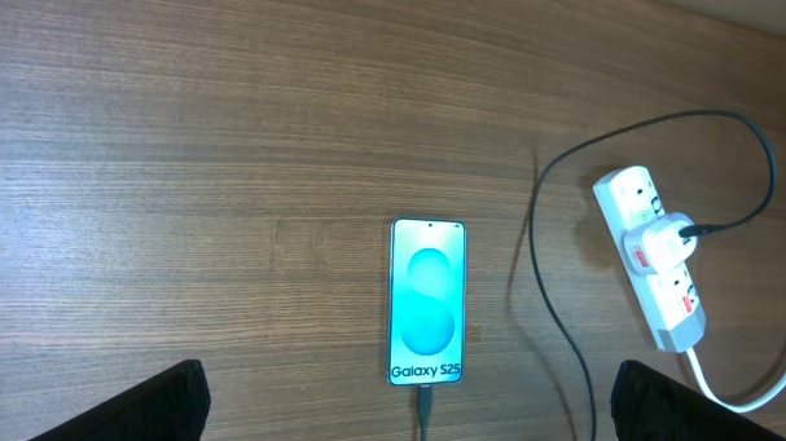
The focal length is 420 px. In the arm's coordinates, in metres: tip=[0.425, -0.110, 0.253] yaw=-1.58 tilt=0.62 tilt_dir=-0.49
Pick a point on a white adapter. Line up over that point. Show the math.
White adapter: pixel (654, 251)
Where the gripper would land: (310, 300)
Gap right in the image ≈ 0.318 m
Gap up in the image ≈ 0.048 m
Image right, in the arm's axes = (cos(yaw), sin(yaw)) = (cos(-1.58), sin(-1.58)) = (-0.009, -1.000)
Image up, in the arm's axes = (-sin(yaw), cos(yaw)) = (1.000, -0.009)
Move = gap right * image right + gap up * image up = 0.318 * (-0.009, -1.000) + 0.048 * (1.000, -0.009) = (0.045, -0.318) m
Goal = tip + move = (0.425, -0.110) + (0.045, -0.318) = (0.470, -0.428) m
Length of the move = sqrt(0.045^2 + (-0.318)^2) = 0.321 m
Lined up before moving (within 0.02 m)? 0.321 >= 0.02, so no
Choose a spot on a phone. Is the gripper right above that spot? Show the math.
Phone: pixel (427, 270)
Where the gripper would land: (310, 300)
Gap right in the image ≈ 0.101 m
Gap up in the image ≈ 0.026 m
Image right, in the arm's axes = (cos(yaw), sin(yaw)) = (cos(-1.58), sin(-1.58)) = (-0.009, -1.000)
Image up, in the arm's axes = (-sin(yaw), cos(yaw)) = (1.000, -0.009)
Move = gap right * image right + gap up * image up = 0.101 * (-0.009, -1.000) + 0.026 * (1.000, -0.009) = (0.025, -0.101) m
Goal = tip + move = (0.425, -0.110) + (0.025, -0.101) = (0.450, -0.211) m
Length of the move = sqrt(0.025^2 + (-0.101)^2) = 0.104 m
Lined up (within 0.02 m)? 0.104 >= 0.02, so no
